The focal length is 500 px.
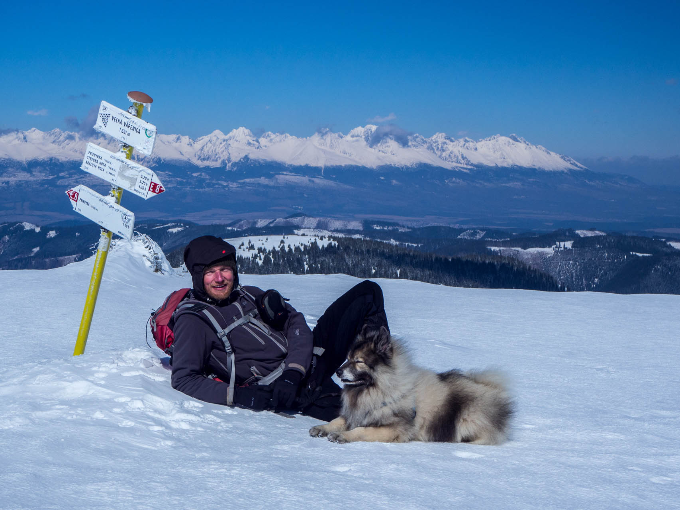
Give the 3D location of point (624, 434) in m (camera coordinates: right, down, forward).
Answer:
(2.68, 1.68, 4.67)

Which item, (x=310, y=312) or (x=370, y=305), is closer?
(x=370, y=305)

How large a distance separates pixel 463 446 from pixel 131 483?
8.41 feet

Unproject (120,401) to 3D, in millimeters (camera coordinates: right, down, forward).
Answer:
(-1712, 1147, 3858)

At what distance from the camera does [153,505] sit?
7.69 feet

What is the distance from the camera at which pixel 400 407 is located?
402 cm

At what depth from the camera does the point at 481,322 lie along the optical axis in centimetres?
1193

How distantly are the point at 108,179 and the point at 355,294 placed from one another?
128 inches

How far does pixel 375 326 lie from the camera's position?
4.45 m

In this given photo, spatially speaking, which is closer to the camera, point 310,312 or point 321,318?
point 321,318

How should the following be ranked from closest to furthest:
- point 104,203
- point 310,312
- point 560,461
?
point 560,461 → point 104,203 → point 310,312

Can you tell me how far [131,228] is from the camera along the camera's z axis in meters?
5.86

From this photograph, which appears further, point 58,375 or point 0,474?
point 58,375

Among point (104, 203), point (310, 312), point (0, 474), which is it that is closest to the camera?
point (0, 474)

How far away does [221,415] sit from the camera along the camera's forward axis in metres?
4.17

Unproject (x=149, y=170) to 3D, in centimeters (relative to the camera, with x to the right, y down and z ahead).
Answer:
(-222, -98, 577)

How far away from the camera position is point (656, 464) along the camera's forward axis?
3.71m

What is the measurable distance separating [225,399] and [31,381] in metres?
1.59

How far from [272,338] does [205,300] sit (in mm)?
709

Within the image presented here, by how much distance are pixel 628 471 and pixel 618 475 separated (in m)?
0.15

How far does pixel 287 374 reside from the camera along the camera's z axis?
436 centimetres

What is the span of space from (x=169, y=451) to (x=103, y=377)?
151 centimetres

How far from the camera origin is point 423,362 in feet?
25.4
